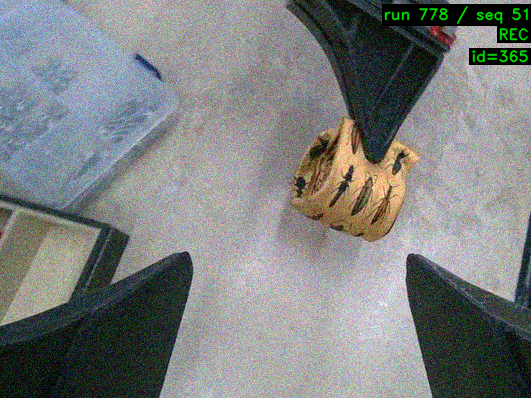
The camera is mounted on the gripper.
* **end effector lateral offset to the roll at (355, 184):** right: 3.5 centimeters
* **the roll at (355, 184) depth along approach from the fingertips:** 9.0 centimeters
